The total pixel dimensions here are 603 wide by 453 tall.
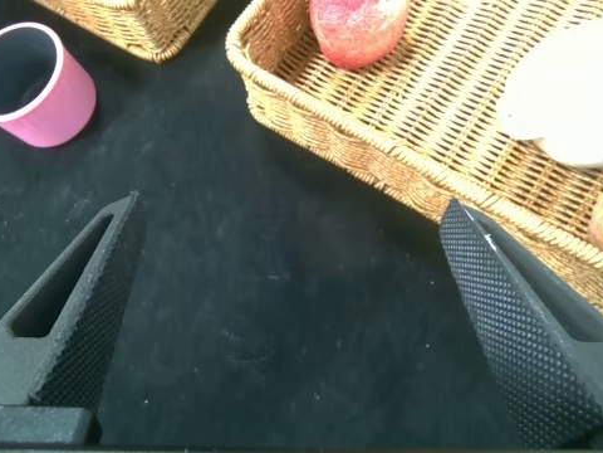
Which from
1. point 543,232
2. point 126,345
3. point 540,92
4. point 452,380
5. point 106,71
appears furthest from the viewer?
point 106,71

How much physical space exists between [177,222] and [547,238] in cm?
23.5

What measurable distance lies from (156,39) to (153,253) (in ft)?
0.58

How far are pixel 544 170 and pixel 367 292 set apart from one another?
0.14 m

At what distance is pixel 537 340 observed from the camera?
8.6 cm

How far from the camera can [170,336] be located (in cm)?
28.2

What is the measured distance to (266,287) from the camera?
11.21 inches

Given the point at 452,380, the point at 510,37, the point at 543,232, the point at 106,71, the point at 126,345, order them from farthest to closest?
1. the point at 106,71
2. the point at 510,37
3. the point at 126,345
4. the point at 452,380
5. the point at 543,232

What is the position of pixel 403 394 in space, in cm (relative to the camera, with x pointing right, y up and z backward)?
(6.3, -10.4, -25.8)

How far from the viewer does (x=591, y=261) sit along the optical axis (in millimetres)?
204

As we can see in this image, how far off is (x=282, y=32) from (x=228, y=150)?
3.77 inches

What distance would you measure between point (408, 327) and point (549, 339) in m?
0.19

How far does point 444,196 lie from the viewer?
24.8 cm

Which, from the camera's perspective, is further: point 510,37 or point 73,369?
point 510,37

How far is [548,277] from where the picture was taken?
96 mm

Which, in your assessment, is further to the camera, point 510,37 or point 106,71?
point 106,71

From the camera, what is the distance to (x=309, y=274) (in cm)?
28.4

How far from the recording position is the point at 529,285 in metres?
0.10

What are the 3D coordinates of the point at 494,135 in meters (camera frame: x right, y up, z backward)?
(0.132, 0.063, -0.294)

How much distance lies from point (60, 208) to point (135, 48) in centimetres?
15.2

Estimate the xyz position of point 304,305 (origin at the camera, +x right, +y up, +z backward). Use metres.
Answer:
(0.001, -0.053, -0.279)

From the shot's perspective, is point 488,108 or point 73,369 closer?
point 73,369

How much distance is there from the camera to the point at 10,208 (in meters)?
0.32
